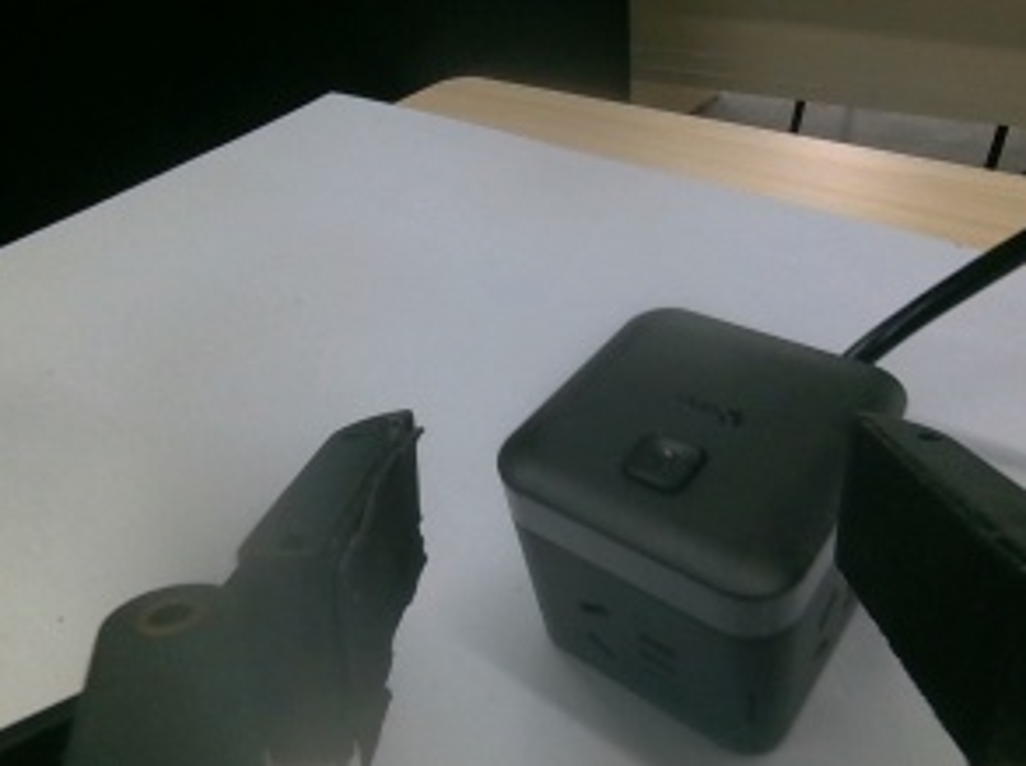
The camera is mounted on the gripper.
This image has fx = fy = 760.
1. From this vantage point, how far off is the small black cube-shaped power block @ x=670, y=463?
~13.0 centimeters
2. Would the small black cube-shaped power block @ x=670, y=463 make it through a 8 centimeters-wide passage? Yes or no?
yes
